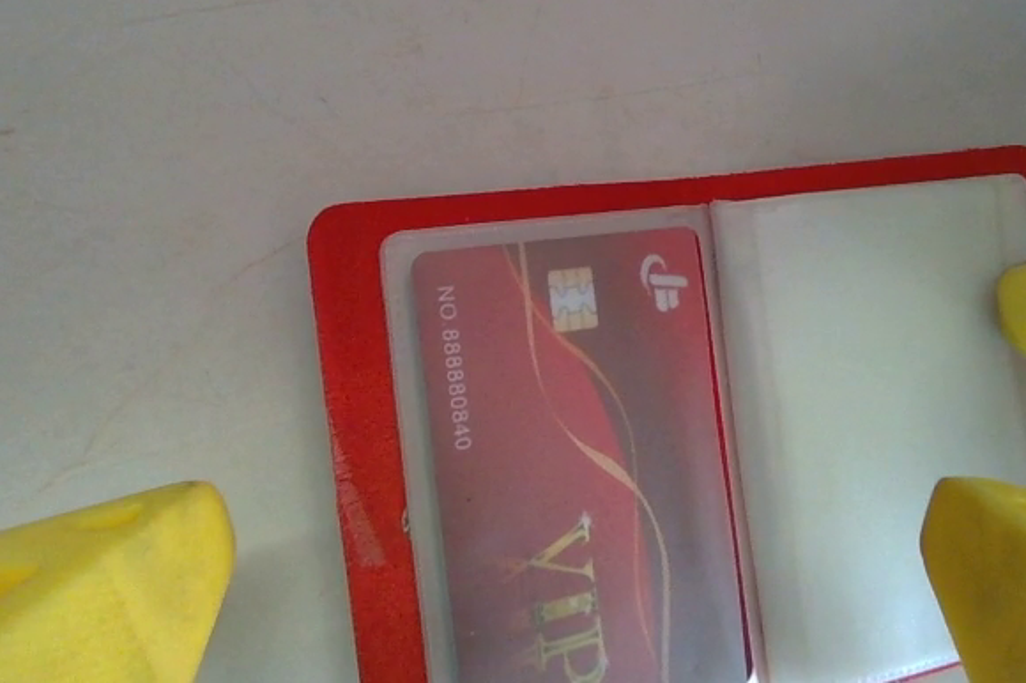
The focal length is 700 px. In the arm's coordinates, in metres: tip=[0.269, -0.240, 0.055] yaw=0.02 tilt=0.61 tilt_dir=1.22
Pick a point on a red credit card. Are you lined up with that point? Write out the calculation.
Red credit card: at (591, 568)
Going straight down, the gripper lands at: (537, 478)
Offset right in the picture ≈ 0.010 m
Offset up in the picture ≈ -0.016 m
Picture right, in the arm's axes = (cos(yaw), sin(yaw)) = (cos(0.02), sin(0.02)) = (1.000, 0.020)
Picture up, in the arm's axes = (-sin(yaw), cos(yaw)) = (-0.020, 1.000)
Move = offset right × picture right + offset up × picture up = 0.010 × (1.000, 0.020) + (-0.016) × (-0.020, 1.000) = (0.010, -0.016) m
New position = tip + move = (0.269, -0.240) + (0.010, -0.016) = (0.279, -0.256) m
Length of the move = √(0.010² + (-0.016)²) = 0.019 m
Lined up (within 0.02 m)? 0.019 < 0.02, so yes
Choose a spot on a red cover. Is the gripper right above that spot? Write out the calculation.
Red cover: at (347, 232)
Going straight down, the gripper lands at: (537, 478)
Offset right in the picture ≈ -0.032 m
Offset up in the picture ≈ 0.043 m
Picture right, in the arm's axes = (cos(yaw), sin(yaw)) = (cos(0.02), sin(0.02)) = (1.000, 0.020)
Picture up, in the arm's axes = (-sin(yaw), cos(yaw)) = (-0.020, 1.000)
Move = offset right × picture right + offset up × picture up = -0.032 × (1.000, 0.020) + 0.043 × (-0.020, 1.000) = (-0.033, 0.042) m
New position = tip + move = (0.269, -0.240) + (-0.033, 0.042) = (0.236, -0.198) m
Length of the move = √((-0.033)² + 0.042²) = 0.053 m
Lined up (within 0.02 m)? 0.053 ≥ 0.02, so no
